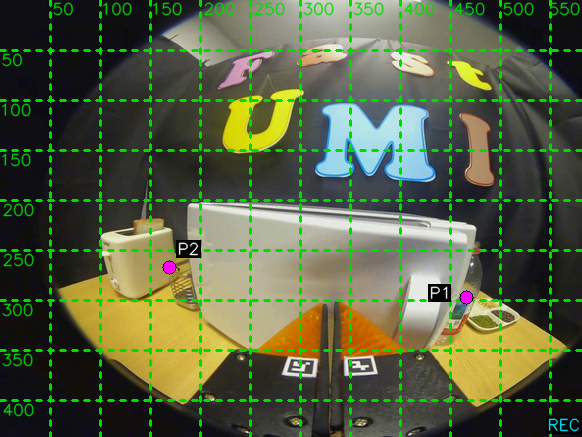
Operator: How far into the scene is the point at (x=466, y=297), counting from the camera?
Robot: Roughly 0.177 m from the viewpoint.
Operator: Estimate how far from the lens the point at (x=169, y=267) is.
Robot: Roughly 0.340 m.
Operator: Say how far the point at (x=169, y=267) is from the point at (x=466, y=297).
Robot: I'd say 0.523 m.
